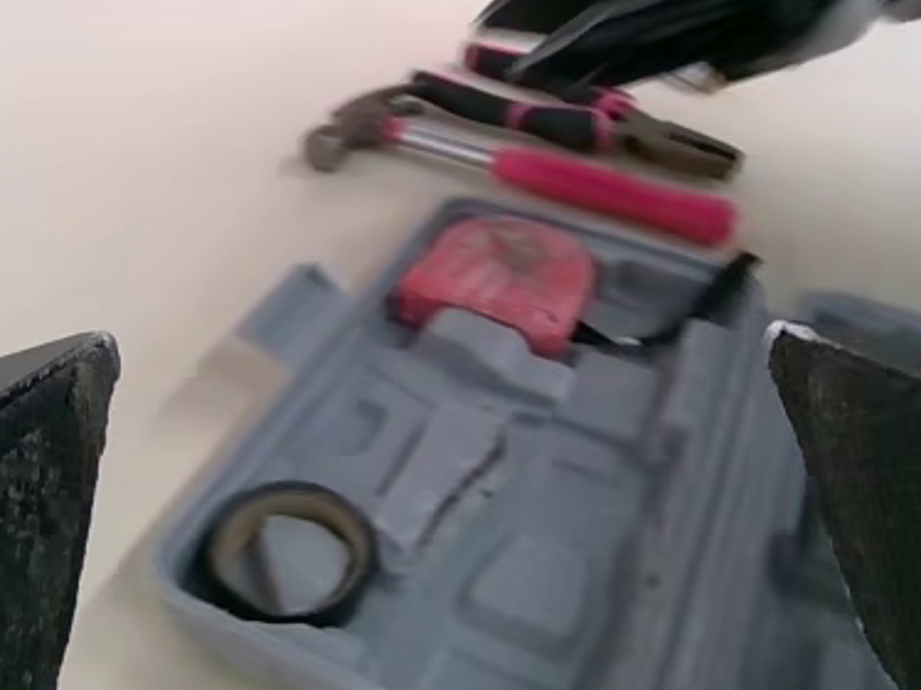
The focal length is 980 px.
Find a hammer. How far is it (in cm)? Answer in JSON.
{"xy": [373, 121], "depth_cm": 43.4}
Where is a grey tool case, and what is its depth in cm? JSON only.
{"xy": [609, 580], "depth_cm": 23.1}
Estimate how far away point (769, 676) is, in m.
0.212
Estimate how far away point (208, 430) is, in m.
0.287
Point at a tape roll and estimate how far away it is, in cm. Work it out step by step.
Pixel: (247, 511)
Endpoints: (201, 546), (378, 559)
Apparent size = sqrt((378 - 201)**2 + (559 - 546)**2) = 177 px
Physical size ~ 4.3 cm
Depth = focal length * physical size / apparent size = 980 * 4.3 / 177 = 23.8 cm
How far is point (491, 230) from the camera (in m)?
0.347
